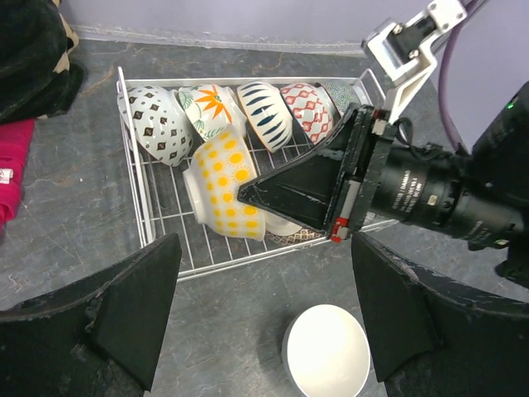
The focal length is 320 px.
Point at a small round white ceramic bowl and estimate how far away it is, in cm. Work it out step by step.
Location: (263, 105)
Endpoints: (252, 82), (283, 145)
Size in the image = √((283 − 252)² + (145 − 82)²) = 70 px
Physical size ≈ 9.9 cm
Distance from the camera = focal length × physical size / size in the image = 320 × 9.9 / 70 = 45.3 cm
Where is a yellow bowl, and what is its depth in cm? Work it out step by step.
Location: (221, 165)
Endpoints: (209, 140), (238, 237)
Size in the image = √((238 − 209)² + (237 − 140)²) = 101 px
Physical size ≈ 9.4 cm
Distance from the camera = focal length × physical size / size in the image = 320 × 9.4 / 101 = 29.8 cm
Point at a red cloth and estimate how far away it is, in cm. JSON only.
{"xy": [15, 134], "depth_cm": 43.4}
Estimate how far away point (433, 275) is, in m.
0.093
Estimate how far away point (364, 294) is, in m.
0.126
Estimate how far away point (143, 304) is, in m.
0.103
